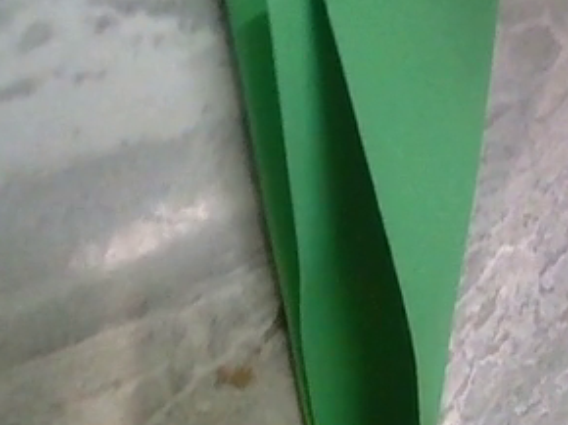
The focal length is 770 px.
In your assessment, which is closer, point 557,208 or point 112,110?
point 112,110

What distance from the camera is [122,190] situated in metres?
0.064

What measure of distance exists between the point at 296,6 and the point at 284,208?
19 millimetres

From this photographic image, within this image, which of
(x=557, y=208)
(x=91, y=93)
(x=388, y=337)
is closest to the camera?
(x=91, y=93)

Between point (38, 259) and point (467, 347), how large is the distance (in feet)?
0.205

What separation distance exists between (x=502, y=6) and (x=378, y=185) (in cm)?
3.4

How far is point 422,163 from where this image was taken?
0.262 feet

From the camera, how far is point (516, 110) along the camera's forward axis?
0.100 meters

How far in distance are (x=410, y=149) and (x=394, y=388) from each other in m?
0.028

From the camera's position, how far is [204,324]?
73 mm

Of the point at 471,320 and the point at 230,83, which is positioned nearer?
the point at 230,83

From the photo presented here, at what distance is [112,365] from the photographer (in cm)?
6.7

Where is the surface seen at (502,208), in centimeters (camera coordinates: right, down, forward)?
(3.0, -0.1, 10.3)

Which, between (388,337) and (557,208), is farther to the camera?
(557,208)

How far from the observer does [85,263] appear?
64 millimetres

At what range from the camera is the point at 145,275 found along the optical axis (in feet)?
0.222

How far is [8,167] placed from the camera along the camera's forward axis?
58mm

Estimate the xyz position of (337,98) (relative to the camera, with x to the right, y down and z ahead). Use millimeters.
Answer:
(5, -11, 72)

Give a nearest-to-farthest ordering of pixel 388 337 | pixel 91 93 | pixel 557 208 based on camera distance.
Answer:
1. pixel 91 93
2. pixel 388 337
3. pixel 557 208

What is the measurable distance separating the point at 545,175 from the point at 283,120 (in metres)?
0.055

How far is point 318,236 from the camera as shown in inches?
2.99

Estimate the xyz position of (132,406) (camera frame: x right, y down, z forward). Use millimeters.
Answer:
(-13, 17, 70)

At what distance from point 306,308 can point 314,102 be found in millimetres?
21
